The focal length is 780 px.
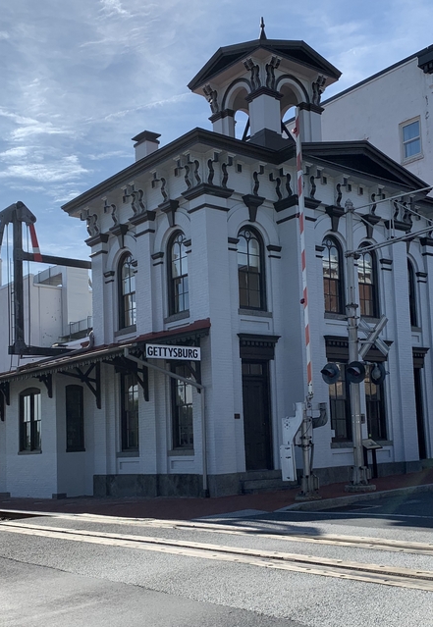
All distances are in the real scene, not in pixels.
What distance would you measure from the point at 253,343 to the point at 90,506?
561cm

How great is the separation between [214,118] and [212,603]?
17951 mm

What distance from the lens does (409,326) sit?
23.4 meters

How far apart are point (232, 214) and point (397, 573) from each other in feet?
43.1

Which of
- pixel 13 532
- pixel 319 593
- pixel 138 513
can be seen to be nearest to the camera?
pixel 319 593

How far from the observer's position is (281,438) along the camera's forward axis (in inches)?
782

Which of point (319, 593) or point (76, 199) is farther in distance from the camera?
point (76, 199)

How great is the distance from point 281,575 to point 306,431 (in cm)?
849

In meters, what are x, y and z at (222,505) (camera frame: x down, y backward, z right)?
(4.02, -16.25, 0.12)

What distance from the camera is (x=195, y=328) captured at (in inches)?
723

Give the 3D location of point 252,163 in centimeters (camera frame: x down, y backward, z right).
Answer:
(-393, -2028, 95)

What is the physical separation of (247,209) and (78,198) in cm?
606

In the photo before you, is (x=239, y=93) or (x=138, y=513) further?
(x=239, y=93)

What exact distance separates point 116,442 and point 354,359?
7.78 meters

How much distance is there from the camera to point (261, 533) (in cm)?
1175

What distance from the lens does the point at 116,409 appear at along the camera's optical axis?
2206 centimetres

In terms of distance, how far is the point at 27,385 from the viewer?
80.7 feet

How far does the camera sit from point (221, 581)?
26.6ft

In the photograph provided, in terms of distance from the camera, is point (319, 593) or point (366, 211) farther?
point (366, 211)

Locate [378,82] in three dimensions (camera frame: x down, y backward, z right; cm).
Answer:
(-968, -3252, 679)

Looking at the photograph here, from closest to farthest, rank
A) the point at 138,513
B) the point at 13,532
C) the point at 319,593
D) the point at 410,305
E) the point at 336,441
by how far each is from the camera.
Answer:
the point at 319,593 < the point at 13,532 < the point at 138,513 < the point at 336,441 < the point at 410,305

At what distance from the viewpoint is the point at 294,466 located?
53.9ft

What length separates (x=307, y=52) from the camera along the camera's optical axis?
72.9ft
